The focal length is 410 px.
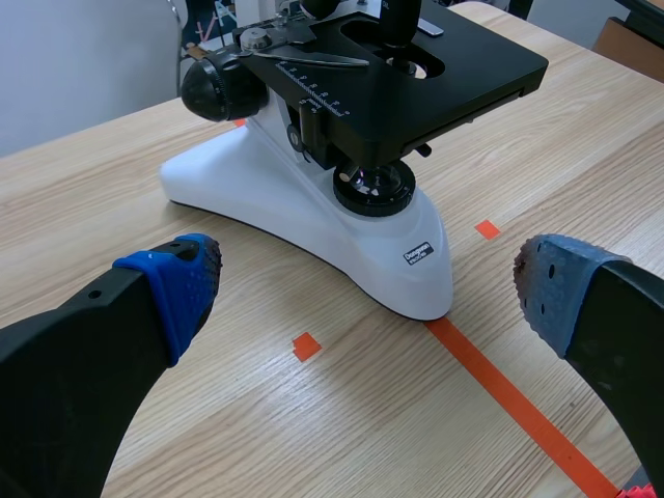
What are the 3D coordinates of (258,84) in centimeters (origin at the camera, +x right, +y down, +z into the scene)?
(-6.0, -13.5, 31.8)

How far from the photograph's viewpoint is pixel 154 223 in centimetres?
40.4

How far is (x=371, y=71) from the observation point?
23.2 centimetres

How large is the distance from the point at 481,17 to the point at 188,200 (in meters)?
0.623

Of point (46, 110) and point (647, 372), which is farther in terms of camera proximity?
point (46, 110)

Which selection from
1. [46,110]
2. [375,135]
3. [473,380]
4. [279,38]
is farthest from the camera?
[46,110]

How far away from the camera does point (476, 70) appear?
233 millimetres

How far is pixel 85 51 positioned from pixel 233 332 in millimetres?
1264

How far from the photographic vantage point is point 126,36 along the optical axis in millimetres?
1253

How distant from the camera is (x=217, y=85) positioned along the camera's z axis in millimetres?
305

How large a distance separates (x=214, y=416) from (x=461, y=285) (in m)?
0.231

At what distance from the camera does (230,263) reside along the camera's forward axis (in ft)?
1.233

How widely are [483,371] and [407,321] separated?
7.1cm

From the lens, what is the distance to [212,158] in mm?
376

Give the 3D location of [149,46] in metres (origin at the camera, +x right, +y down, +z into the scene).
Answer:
(-0.608, -0.689, 1.322)

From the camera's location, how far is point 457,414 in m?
0.298

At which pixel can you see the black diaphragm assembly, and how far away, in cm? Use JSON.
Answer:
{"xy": [376, 201], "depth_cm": 30.7}

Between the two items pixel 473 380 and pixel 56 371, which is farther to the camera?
pixel 473 380
